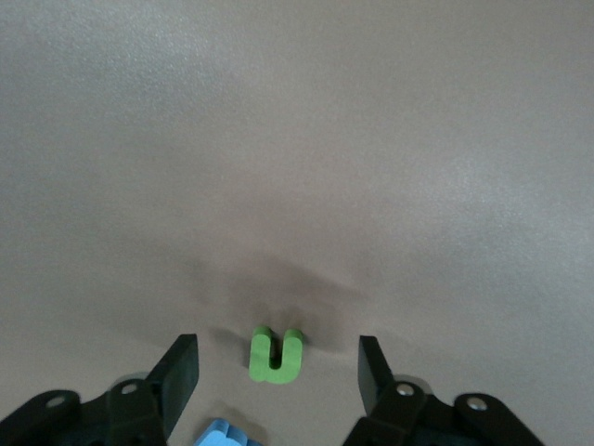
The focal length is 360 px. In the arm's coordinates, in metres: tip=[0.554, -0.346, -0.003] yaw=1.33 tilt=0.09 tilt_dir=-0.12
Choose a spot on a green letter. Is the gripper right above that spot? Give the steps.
Green letter: at (277, 374)
Where the gripper would land: (277, 363)
Error right in the image ≈ 0.000 m
Error up in the image ≈ -0.005 m
Image right, in the arm's axes = (cos(yaw), sin(yaw)) = (cos(1.33), sin(1.33)) = (0.238, 0.971)
Image up, in the arm's axes = (-sin(yaw), cos(yaw)) = (-0.971, 0.238)
Move = error right × image right + error up × image up = 0.000 × (0.238, 0.971) + (-0.005) × (-0.971, 0.238) = (0.005, -0.001) m
New position = tip + move = (0.554, -0.346) + (0.005, -0.001) = (0.559, -0.347) m
Distance to move = √(0.005² + (-0.001)²) = 0.005 m
Lined up (within 0.02 m)? 0.005 < 0.02, so yes
